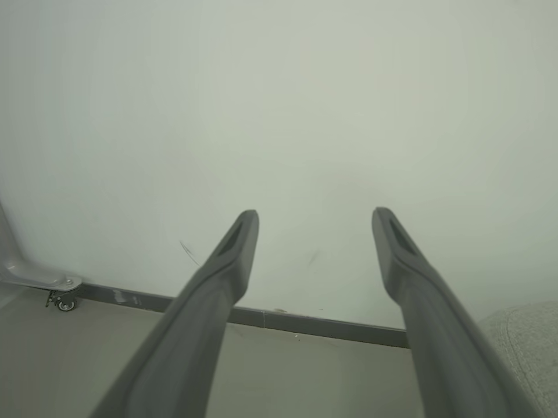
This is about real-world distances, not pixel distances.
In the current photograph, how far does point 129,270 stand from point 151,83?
1.353 ft

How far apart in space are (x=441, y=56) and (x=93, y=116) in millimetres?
578

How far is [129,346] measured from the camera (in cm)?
60.4

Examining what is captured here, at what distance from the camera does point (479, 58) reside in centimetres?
37.1

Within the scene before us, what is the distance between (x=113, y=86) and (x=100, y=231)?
12.08 inches

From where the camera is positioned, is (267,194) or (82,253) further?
(82,253)

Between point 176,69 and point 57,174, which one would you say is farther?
point 57,174

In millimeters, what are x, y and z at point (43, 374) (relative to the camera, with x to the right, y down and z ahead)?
(-450, 315, 545)

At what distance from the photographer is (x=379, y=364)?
1.780ft

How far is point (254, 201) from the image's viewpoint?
535 millimetres

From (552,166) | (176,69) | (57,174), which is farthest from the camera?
(57,174)

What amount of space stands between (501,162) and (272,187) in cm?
35.5

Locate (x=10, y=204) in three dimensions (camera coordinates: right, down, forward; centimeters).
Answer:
(-61.9, -1.1, 69.6)

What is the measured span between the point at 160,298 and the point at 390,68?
25.66 inches

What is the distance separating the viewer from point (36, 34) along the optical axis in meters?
0.531

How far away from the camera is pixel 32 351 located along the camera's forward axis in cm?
59.4

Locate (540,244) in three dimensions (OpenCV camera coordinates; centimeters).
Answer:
(42.1, 5.5, 42.9)

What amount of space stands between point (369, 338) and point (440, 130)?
0.423 meters

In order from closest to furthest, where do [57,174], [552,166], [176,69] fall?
[552,166] → [176,69] → [57,174]

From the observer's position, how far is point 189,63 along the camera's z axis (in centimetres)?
47.8

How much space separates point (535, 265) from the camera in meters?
0.442

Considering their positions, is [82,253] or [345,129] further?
[82,253]

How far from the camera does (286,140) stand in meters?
0.480
